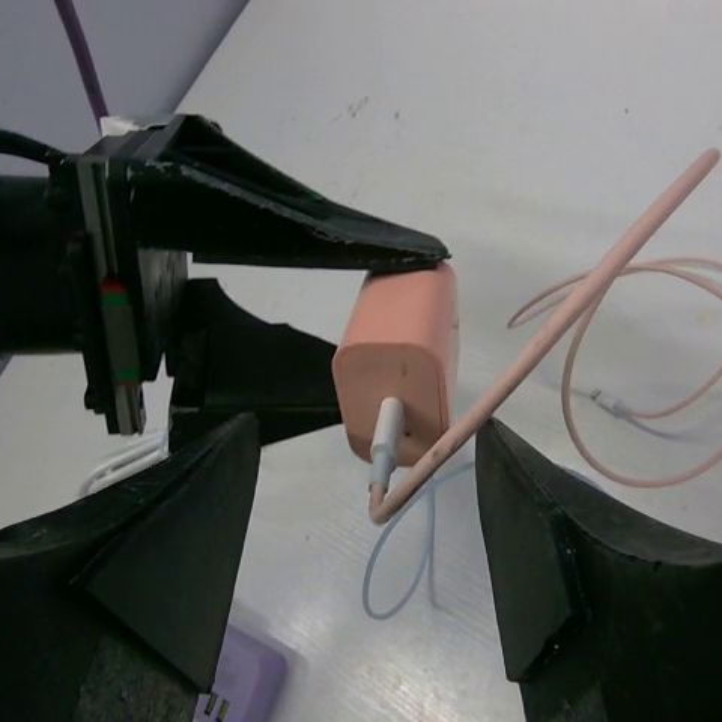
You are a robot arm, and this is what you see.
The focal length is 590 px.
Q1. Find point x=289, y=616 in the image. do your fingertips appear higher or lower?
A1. higher

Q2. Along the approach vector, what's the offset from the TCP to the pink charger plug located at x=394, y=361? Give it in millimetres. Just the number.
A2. 7

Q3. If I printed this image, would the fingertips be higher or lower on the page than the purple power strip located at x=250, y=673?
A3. higher

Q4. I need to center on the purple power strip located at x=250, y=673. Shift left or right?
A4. left

